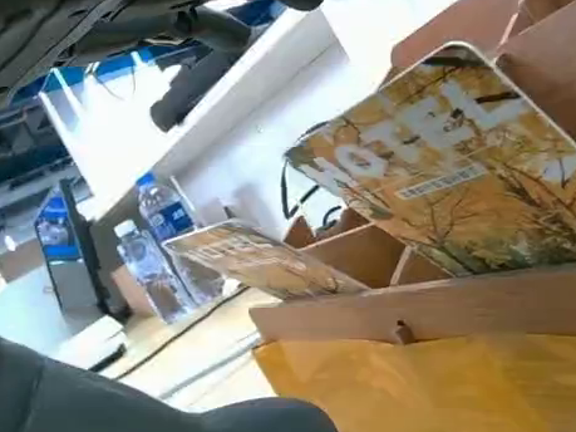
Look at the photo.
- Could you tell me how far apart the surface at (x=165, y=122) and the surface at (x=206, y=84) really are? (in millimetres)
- 83 millimetres
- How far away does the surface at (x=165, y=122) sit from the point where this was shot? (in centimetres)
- 74.0 centimetres
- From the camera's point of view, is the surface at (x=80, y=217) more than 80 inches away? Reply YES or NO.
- NO
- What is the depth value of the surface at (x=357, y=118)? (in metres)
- 0.090 metres
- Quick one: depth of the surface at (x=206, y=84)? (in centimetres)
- 70.3 centimetres
